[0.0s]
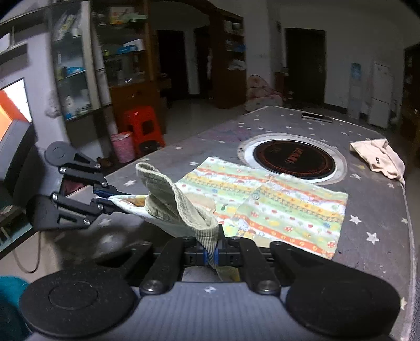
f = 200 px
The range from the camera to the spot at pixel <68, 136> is 1.51 m.
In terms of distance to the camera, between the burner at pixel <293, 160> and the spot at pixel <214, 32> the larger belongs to the spot at pixel <214, 32>.
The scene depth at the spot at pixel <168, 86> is 4.04 m.
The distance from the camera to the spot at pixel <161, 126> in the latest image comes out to 2.66 m.
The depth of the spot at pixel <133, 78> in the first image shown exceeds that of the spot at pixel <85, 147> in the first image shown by 0.32 m.
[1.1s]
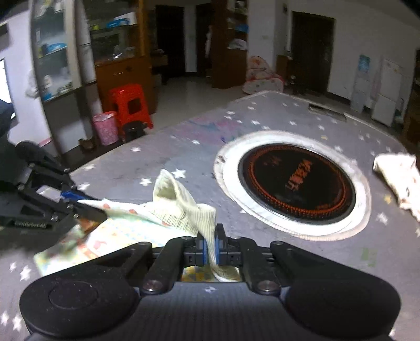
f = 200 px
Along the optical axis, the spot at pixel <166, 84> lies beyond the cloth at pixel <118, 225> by 3.76 m.
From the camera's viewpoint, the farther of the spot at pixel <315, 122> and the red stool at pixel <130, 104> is the red stool at pixel <130, 104>.
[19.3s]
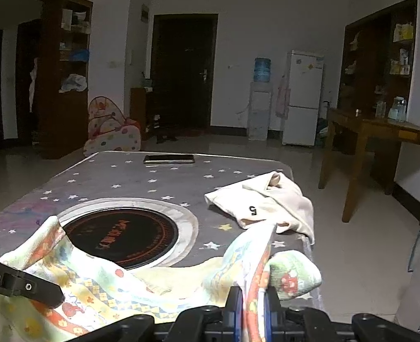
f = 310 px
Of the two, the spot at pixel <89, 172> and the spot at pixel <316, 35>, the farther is the spot at pixel <316, 35>.
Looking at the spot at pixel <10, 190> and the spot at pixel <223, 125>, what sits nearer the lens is the spot at pixel <10, 190>.
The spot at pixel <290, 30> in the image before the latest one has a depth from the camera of 3.22 m.
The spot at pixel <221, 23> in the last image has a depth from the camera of 4.63 m.
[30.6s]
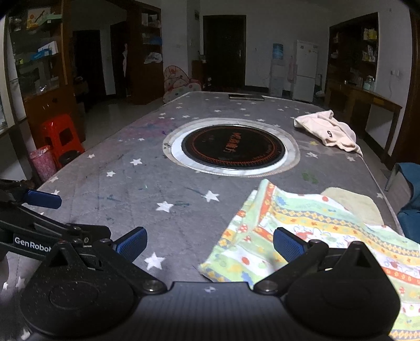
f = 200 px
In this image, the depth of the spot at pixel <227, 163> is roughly 0.37 m.
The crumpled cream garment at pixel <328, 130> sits 0.45 m from the camera.
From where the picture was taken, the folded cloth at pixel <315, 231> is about 0.20 m away.
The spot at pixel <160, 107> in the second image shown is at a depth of 2.68 m.
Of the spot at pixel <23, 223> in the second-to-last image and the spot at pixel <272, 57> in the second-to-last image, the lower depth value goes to the spot at pixel <23, 223> in the second-to-last image.
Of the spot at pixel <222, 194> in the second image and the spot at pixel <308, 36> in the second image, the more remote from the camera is the spot at pixel <308, 36> in the second image.
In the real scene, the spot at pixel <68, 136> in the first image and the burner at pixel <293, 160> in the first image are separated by 1.95 m, point to point.
